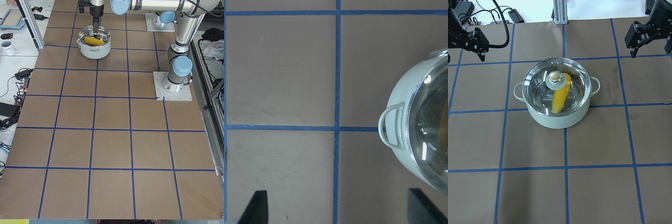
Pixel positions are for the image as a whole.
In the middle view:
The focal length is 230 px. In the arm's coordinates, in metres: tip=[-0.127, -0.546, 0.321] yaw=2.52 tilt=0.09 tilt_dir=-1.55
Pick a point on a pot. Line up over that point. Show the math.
Pot: pixel (397, 99)
Spot straight below the gripper: (332, 134)
Error right in the image ~ 0.111 m
Error up in the image ~ 0.071 m
Image right, in the arm's axes = (cos(yaw), sin(yaw)) = (cos(2.52), sin(2.52)) = (-0.813, 0.582)
Image up, in the arm's axes = (-sin(yaw), cos(yaw)) = (-0.582, -0.813)
Move = error right * image right + error up * image up = 0.111 * (-0.813, 0.582) + 0.071 * (-0.582, -0.813) = (-0.132, 0.007) m
New position = tip + move = (-0.127, -0.546) + (-0.132, 0.007) = (-0.259, -0.539) m
Length of the move = sqrt((-0.132)**2 + 0.007**2) = 0.132 m
Lined up before moving (within 0.02 m)? 0.132 >= 0.02, so no
